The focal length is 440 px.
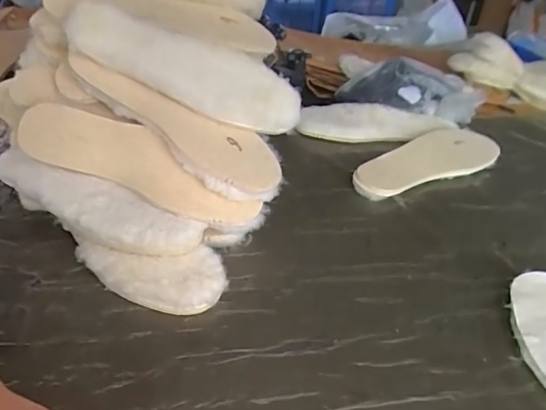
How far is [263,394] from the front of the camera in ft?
1.18

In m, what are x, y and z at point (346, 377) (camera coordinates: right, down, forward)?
(0.063, 0.149, 0.379)

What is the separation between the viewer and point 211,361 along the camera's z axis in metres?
0.38

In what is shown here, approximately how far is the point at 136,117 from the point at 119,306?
206mm

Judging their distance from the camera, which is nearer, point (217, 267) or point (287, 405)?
point (287, 405)

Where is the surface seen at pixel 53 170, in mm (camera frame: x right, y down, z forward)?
(-239, -37, 480)

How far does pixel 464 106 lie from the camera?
0.77 m

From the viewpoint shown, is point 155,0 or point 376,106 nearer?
point 155,0

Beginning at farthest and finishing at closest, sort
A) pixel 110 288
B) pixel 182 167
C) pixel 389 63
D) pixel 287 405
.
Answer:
pixel 389 63 > pixel 182 167 > pixel 110 288 > pixel 287 405

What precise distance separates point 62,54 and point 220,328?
371 millimetres

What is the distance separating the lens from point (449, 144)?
689 millimetres

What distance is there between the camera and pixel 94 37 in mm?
490

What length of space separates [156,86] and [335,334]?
32.5 cm

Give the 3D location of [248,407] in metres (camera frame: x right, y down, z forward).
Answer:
(-0.019, 0.161, 0.351)

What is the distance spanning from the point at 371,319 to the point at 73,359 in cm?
27.2

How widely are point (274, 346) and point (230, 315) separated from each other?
0.05 meters

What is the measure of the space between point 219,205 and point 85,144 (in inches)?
6.46

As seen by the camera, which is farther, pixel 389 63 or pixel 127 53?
pixel 389 63

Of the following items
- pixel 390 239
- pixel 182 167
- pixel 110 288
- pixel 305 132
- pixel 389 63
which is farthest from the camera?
pixel 389 63

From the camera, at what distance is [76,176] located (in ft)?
1.57

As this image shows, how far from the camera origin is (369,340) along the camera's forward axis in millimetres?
414

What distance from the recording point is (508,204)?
0.61m

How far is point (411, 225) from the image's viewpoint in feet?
1.85
